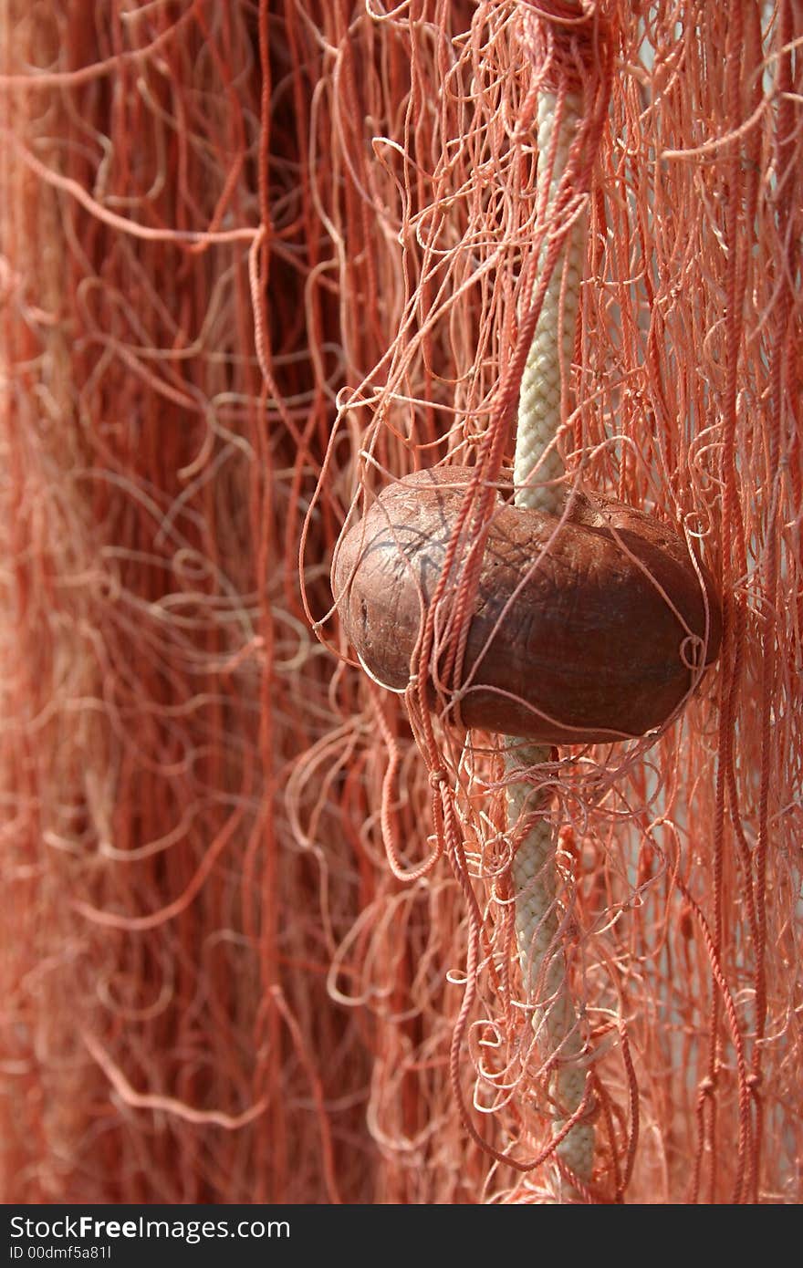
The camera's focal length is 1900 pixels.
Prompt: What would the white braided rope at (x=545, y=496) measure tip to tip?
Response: about 0.300 metres

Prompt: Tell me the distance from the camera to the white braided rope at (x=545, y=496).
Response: about 0.523 metres

